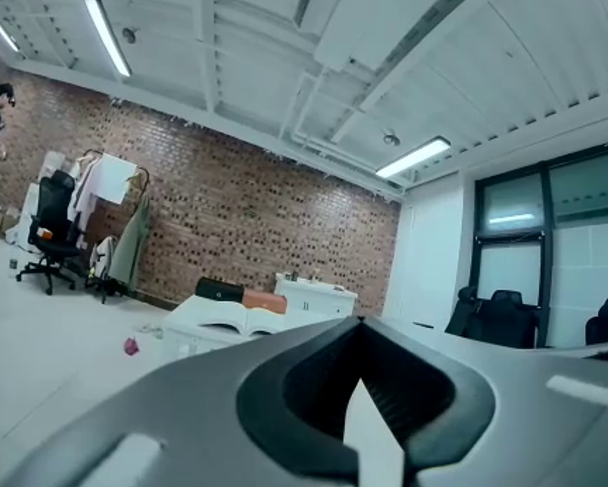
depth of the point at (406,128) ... 2.14 m
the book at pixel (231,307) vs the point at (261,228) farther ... the point at (261,228)
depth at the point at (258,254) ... 2.90 m
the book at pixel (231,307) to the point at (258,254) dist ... 1.98 m
